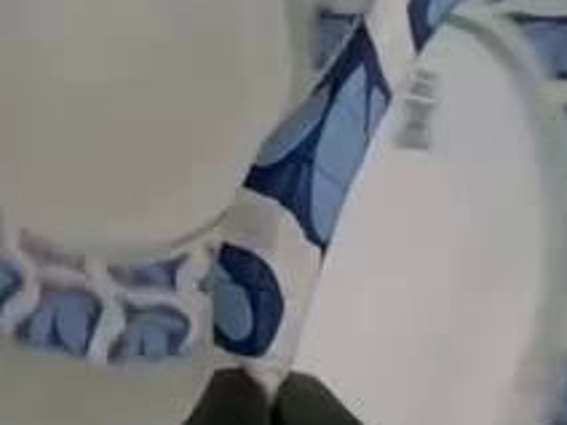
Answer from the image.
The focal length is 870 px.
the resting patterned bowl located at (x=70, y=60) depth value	25.4 cm
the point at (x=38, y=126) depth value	24.7 cm
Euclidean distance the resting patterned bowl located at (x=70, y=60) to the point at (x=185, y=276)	7.5 cm
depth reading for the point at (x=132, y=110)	27.0 cm
